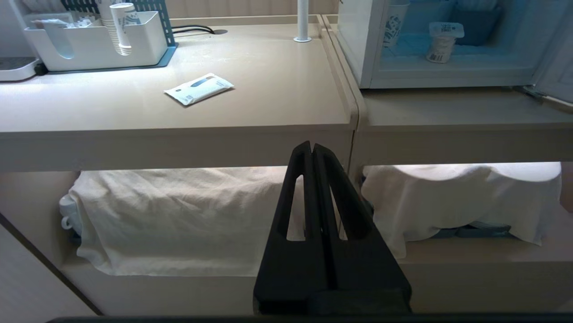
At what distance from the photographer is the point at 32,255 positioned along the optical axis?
30.70 inches

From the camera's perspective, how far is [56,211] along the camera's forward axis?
33.09 inches

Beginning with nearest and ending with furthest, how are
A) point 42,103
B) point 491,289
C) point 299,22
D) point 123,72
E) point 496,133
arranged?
point 496,133 < point 42,103 < point 123,72 < point 299,22 < point 491,289

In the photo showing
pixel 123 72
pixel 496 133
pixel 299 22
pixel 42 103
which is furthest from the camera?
pixel 299 22

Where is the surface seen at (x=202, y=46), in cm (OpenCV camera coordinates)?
(-24.8, -35.8, 87.5)

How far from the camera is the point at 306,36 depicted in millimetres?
878

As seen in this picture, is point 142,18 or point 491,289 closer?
point 142,18

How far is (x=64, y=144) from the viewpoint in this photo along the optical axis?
0.548 metres

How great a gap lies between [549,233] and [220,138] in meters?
1.051

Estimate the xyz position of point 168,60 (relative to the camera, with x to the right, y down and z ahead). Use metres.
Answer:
(-0.312, -0.282, 0.780)

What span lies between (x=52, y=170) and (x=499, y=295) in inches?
52.40

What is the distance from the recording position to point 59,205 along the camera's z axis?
2.746ft

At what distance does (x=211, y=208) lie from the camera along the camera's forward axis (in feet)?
2.707

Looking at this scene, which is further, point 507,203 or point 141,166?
point 507,203

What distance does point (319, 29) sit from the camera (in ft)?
3.072

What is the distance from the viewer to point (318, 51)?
0.812 meters

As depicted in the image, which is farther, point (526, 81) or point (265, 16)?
point (265, 16)

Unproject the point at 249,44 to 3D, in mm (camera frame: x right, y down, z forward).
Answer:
(-109, -362, 871)

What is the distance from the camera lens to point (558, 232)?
3.007 feet

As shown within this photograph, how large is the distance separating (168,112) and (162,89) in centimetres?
11.1

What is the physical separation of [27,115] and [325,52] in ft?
2.274

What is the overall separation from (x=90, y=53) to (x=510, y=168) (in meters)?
1.118

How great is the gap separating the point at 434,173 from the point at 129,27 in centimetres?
85.1
